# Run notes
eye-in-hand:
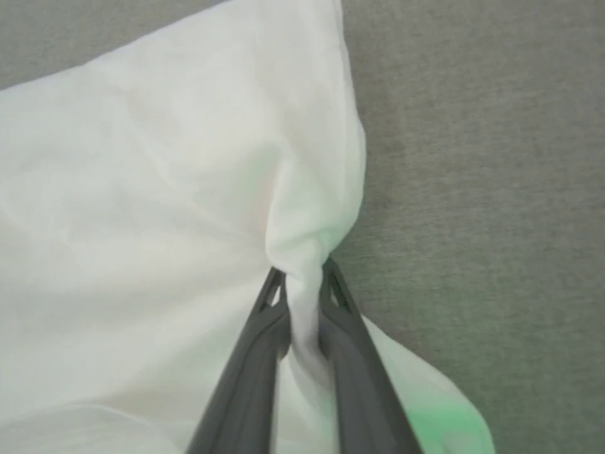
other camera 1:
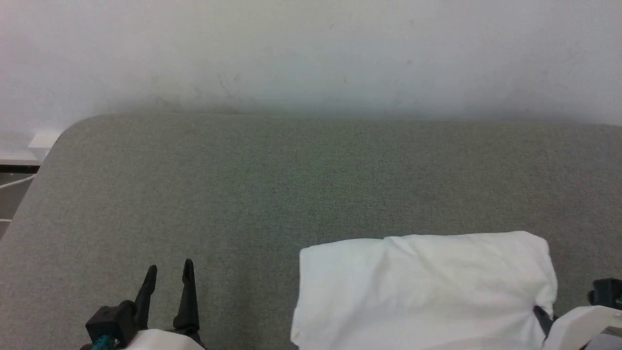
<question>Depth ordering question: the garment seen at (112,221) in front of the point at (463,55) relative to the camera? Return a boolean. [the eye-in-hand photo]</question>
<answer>False</answer>
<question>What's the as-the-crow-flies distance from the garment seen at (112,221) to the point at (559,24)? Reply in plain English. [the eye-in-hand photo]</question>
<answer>Straight-line distance, the garment seen at (112,221) to the point at (559,24): 23.6 centimeters.</answer>
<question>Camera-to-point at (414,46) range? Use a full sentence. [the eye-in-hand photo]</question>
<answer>The camera depth at the point at (414,46) is 15.0 centimeters.</answer>
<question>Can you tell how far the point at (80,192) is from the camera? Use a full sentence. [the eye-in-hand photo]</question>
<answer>Measured from the camera, the point at (80,192) is 18.2 centimeters away.</answer>
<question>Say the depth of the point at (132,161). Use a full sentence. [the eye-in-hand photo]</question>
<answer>The point at (132,161) is at a depth of 17.8 centimeters.</answer>
